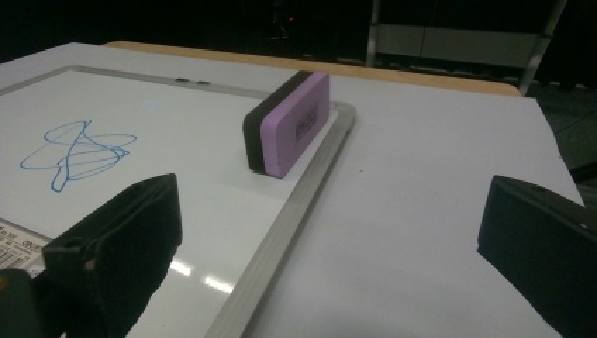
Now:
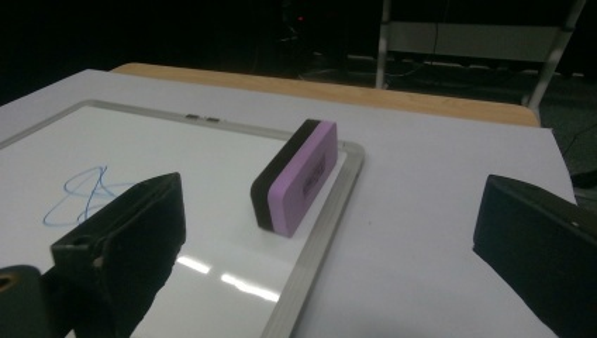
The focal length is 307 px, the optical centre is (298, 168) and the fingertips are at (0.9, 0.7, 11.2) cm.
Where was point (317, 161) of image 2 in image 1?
[310, 106]
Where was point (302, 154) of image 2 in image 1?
[295, 95]
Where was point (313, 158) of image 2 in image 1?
[307, 101]
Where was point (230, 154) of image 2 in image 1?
[220, 111]
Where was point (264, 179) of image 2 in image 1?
[257, 113]
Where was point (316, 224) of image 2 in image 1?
[307, 169]
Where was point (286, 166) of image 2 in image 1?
[279, 104]
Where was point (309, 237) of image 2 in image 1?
[300, 178]
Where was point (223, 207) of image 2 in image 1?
[212, 154]
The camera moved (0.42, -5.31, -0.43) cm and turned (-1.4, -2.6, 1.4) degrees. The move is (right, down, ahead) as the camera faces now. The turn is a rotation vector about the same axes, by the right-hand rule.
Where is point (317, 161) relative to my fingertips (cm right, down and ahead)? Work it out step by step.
Same point in image 1: (310, 106)
Lens distortion: small
Corrected for the turn = (310, 106) rotated by (1.4, 2.6, -1.4) degrees = (322, 98)
Disparity in y = 98 − 161 = -63 px
Pixels from centre = 98 − 168 = -70 px
Depth = (focal length × move down − pixels from centre × move ahead) / disparity = (307 × (-5.31) − (-70) × (-0.43)) / (-63) = (-1630.17 − 30.1) / (-63) = -1660.27 / (-63) = 26.4 cm
Right of the camera = (x − centre x) × depth / focal length = (317 − 298) × 26.4 / 307 = 1.6 cm
Down from the camera = (y − centre y) × depth / focal length = (161 − 168) × 26.4 / 307 = -0.6 cm
Offset = (right, down, depth) − fingertips = (1.6, -0.6, 26.4) − (0.9, 0.7, 11.2) = (0.7, -1.3, 15.2) cm
Would the fingertips close on that exact spot? no
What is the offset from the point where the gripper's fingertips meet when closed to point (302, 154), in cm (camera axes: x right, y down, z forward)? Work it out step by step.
Same point in image 1: (295, 95)
Lens distortion: small
Corrected for the turn = (295, 95) rotated by (1.4, 2.6, -1.4) degrees = (307, 87)
Disparity in y = 87 − 154 = -67 px
Pixels from centre = 87 − 168 = -81 px
Depth = (focal length × move down − pixels from centre × move ahead) / disparity = (307 × (-5.31) − (-81) × (-0.43)) / (-67) = (-1630.17 − 34.83) / (-67) = -1665 / (-67) = 24.9 cm
Right of the camera = (x − centre x) × depth / focal length = (302 − 298) × 24.9 / 307 = 0.3 cm
Down from the camera = (y − centre y) × depth / focal length = (154 − 168) × 24.9 / 307 = -1.1 cm
Offset = (right, down, depth) − fingertips = (0.3, -1.1, 24.9) − (0.9, 0.7, 11.2) = (-0.6, -1.8, 13.7) cm
Would the fingertips close on that exact spot? no
